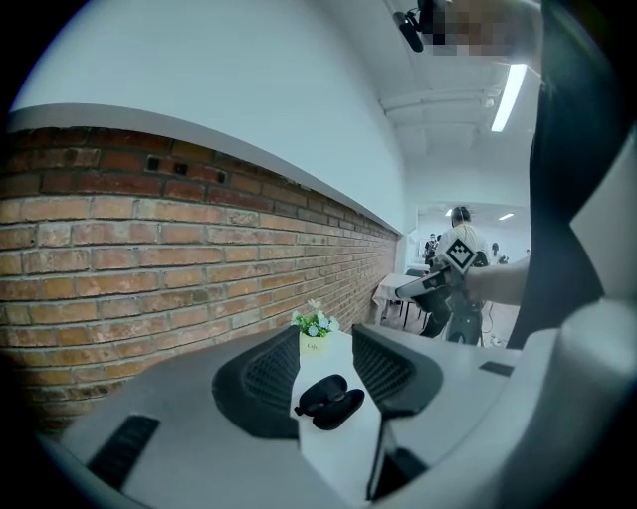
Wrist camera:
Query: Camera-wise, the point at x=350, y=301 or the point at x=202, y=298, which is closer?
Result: the point at x=202, y=298
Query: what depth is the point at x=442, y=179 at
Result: about 2.269 meters
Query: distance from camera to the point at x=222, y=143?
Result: about 0.284 meters
